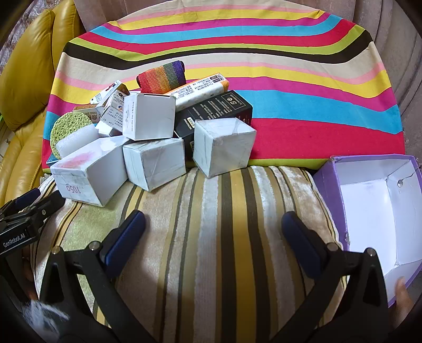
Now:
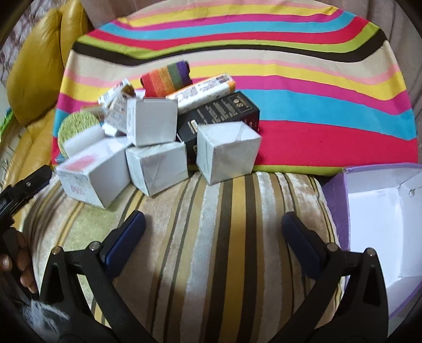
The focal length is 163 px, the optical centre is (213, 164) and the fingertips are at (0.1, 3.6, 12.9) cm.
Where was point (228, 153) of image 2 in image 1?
[226, 146]
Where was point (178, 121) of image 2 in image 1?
[175, 118]
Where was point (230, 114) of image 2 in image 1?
[225, 111]
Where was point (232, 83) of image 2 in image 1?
[225, 82]
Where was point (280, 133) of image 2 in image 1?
[272, 129]
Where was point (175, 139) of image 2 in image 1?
[172, 135]
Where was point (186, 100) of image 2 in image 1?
[182, 98]
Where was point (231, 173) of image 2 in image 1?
[228, 166]
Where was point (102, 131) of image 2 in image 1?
[96, 130]
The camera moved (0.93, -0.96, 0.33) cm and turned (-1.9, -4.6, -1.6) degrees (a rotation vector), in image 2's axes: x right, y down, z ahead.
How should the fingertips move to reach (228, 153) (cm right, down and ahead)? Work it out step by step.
In image 1: (226, 146)
Lens distortion: small
With the camera's turn undone = (226, 146) rotated by (1.9, 4.6, 1.6) degrees = (240, 141)
Shift in x = 240 − 228 = 12 px
Pixels from centre = 240 − 213 = 27 px
Depth = (focal length × move right − pixels from centre × move ahead) ÷ shift = (163 × 0.93 − 27 × 0.33) ÷ 12 = (151.59 − 8.91) ÷ 12 = 142.68 ÷ 12 = 11.9 cm
Right of the camera = (x − centre x) × depth ÷ focal length = (228 − 213) × 11.9 ÷ 163 = 1.1 cm
Down from the camera = (y − centre y) × depth ÷ focal length = (153 − 164) × 11.9 ÷ 163 = -0.8 cm
From the fingertips = (right, down, depth) − fingertips = (1.1, -0.8, 11.9) − (0.1, 3.6, 12.9) = (1.0, -4.4, -1.0) cm
Between the fingers? no
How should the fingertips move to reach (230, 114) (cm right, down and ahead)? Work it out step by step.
In image 1: (225, 111)
Lens distortion: small
With the camera's turn undone = (225, 111) rotated by (1.9, 4.6, 1.6) degrees = (240, 105)
Shift in x = 240 − 230 = 10 px
Pixels from centre = 240 − 213 = 27 px
Depth = (focal length × move right − pixels from centre × move ahead) ÷ shift = (163 × 0.93 − 27 × 0.33) ÷ 10 = (151.59 − 8.91) ÷ 10 = 142.68 ÷ 10 = 14.3 cm
Right of the camera ≈ 1.6 cm
Down from the camera ≈ -4.6 cm
From the fingertips = (right, down, depth) − fingertips = (1.6, -4.6, 14.3) − (0.1, 3.6, 12.9) = (1.5, -8.2, 1.4) cm
Between the fingers? no
